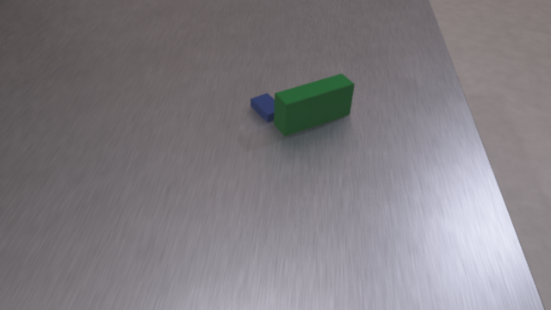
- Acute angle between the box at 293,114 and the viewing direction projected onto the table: 60°
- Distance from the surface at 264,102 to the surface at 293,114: 0.05 m
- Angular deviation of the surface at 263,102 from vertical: 89°
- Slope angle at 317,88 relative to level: 0°
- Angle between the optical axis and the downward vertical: 49°
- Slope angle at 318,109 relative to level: 90°
